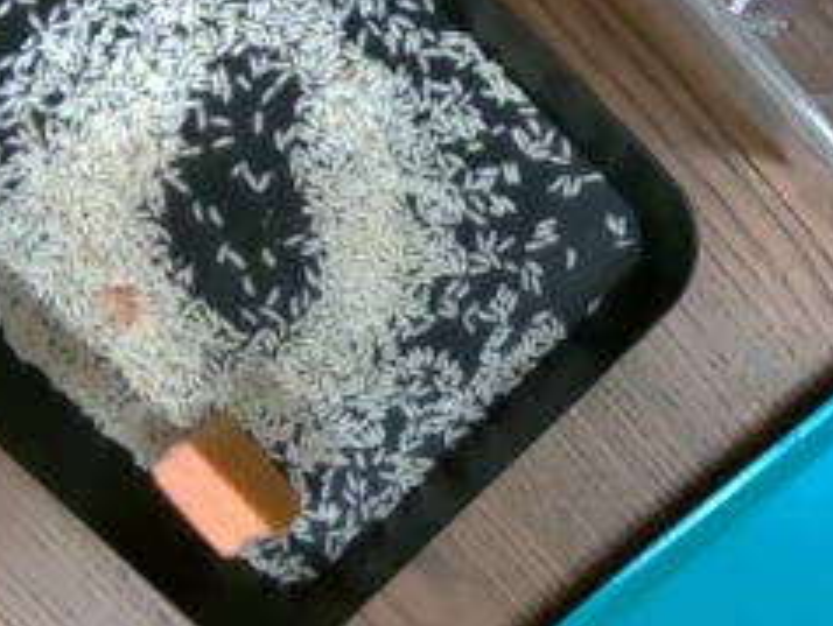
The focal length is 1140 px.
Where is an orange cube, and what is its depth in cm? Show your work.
Pixel: (218, 477)
Edges: (186, 439), (267, 535)
Size in the image = sqrt((267 - 186)**2 + (535 - 439)**2) = 126 px
Physical size ~ 3.6 cm
Distance from the camera = focal length * physical size / size in the image = 1140 * 3.6 / 126 = 32.6 cm
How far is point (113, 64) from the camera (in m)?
0.34
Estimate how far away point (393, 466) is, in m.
0.36
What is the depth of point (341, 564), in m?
0.37
